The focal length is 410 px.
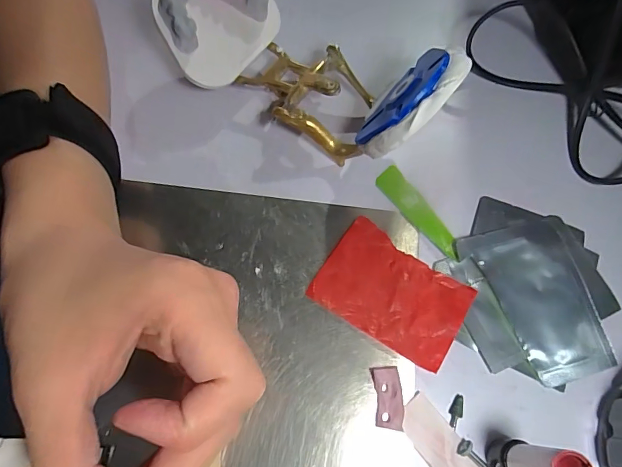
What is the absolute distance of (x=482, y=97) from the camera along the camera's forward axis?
29.5cm

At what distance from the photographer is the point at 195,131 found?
11.09 inches

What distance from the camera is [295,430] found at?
0.674ft

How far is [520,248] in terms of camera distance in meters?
0.236

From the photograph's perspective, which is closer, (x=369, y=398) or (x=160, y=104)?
(x=369, y=398)

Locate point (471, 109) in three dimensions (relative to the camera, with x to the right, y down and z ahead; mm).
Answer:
(114, -87, 293)

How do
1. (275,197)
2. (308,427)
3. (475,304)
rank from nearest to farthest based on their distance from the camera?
1. (308,427)
2. (475,304)
3. (275,197)

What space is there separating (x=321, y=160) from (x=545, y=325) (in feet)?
0.542

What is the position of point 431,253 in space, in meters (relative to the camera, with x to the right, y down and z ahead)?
(0.072, 0.012, 0.245)

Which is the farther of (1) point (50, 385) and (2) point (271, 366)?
(2) point (271, 366)

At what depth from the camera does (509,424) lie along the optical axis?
20.7cm

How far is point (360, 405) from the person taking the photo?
211 mm

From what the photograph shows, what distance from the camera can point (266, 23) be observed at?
27.6 centimetres

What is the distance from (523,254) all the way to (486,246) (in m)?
0.021

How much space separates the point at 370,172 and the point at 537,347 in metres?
0.141

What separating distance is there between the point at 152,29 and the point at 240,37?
0.292ft

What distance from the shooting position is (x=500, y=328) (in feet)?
0.733

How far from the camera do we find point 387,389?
0.688ft

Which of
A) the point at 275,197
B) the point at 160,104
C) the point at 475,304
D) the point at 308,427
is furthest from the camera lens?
the point at 160,104

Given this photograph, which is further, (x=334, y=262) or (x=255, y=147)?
(x=255, y=147)

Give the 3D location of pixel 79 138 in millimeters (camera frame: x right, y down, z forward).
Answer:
(-113, -46, 207)

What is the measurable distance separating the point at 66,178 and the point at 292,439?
165 millimetres

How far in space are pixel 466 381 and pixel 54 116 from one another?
0.803 ft
